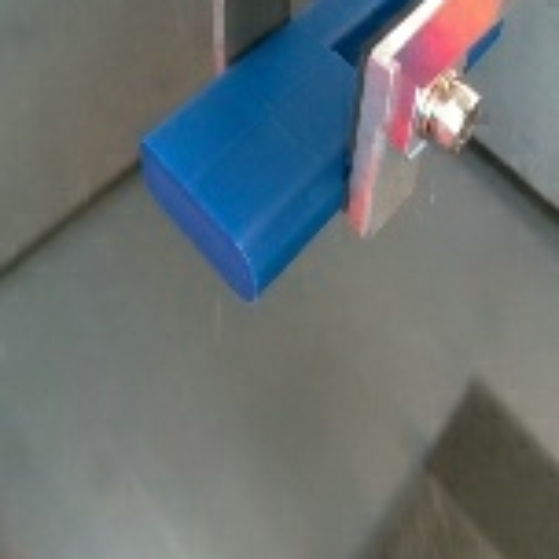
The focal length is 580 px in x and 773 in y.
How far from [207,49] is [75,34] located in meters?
0.082

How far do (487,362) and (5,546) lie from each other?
0.243 meters

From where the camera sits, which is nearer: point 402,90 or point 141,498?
point 402,90

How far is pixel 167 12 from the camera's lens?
1.119 feet

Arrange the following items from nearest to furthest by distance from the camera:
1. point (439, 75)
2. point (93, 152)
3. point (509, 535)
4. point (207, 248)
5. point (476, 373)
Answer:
point (439, 75)
point (207, 248)
point (509, 535)
point (476, 373)
point (93, 152)

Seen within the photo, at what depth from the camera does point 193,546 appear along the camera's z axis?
0.262m

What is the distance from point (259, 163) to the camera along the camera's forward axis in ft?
0.434

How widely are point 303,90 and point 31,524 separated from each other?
0.673 feet

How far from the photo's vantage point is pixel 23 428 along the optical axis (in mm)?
280

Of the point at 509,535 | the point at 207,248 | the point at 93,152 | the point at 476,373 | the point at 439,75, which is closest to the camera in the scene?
the point at 439,75

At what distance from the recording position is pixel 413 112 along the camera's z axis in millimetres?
109

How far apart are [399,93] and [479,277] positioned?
0.237 meters

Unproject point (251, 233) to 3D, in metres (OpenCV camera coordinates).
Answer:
(-0.006, -0.008, 0.124)

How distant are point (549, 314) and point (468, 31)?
0.813 ft

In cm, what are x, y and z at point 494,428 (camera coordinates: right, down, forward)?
(9.4, 4.9, 25.6)

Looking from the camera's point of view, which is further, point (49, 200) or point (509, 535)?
point (49, 200)

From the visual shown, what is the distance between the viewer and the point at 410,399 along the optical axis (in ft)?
0.968

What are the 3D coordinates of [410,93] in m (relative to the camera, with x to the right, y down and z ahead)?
(0.025, -0.026, 0.108)

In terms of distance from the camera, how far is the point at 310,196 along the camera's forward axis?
131mm

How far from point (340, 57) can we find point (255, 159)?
0.041m

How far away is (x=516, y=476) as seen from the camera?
0.252 metres

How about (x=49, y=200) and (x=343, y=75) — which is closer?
(x=343, y=75)

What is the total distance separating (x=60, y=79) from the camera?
31.2 centimetres
